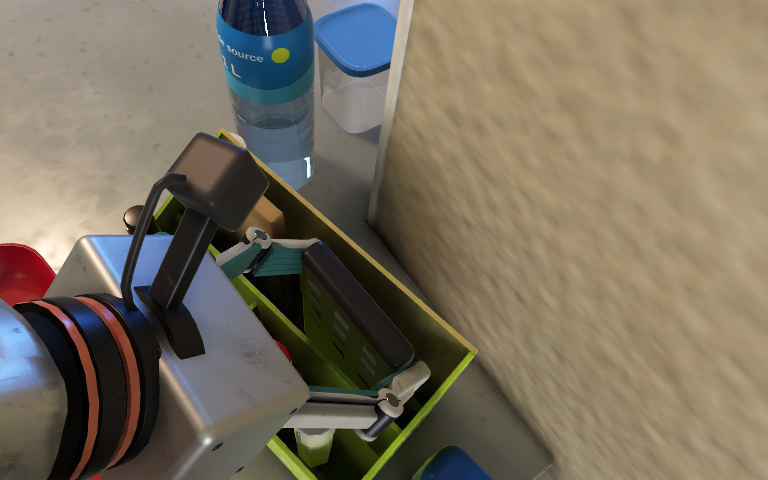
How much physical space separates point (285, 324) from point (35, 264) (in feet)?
0.871

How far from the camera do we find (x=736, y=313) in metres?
0.245

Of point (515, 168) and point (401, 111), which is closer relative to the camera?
point (515, 168)

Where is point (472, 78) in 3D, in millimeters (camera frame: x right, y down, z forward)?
(54, -98, 321)

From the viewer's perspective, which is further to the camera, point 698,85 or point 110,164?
point 110,164

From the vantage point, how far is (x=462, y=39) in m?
0.312

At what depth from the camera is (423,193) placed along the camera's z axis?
17.32 inches

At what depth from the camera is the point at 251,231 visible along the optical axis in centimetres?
32.6

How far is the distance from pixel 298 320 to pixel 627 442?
29.1cm

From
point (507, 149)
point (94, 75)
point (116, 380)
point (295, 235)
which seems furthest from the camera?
point (94, 75)

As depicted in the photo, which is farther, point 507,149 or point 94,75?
point 94,75

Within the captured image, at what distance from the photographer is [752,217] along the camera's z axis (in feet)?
0.713

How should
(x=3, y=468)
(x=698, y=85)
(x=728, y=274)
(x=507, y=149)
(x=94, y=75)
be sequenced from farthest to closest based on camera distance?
1. (x=94, y=75)
2. (x=507, y=149)
3. (x=728, y=274)
4. (x=698, y=85)
5. (x=3, y=468)

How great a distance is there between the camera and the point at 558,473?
47.4cm

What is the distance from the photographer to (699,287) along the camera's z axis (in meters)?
0.255

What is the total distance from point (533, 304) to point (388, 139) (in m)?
0.178

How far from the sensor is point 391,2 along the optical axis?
764mm

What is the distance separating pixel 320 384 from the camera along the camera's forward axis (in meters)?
0.432

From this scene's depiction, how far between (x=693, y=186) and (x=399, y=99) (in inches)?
8.88

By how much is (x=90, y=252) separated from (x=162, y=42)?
1.846 feet

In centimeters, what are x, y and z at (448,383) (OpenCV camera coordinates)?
(4.1, 9.1, 33.7)

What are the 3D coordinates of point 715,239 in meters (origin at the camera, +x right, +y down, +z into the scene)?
(0.147, 0.000, 0.236)

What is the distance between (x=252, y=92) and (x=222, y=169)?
29.3 centimetres
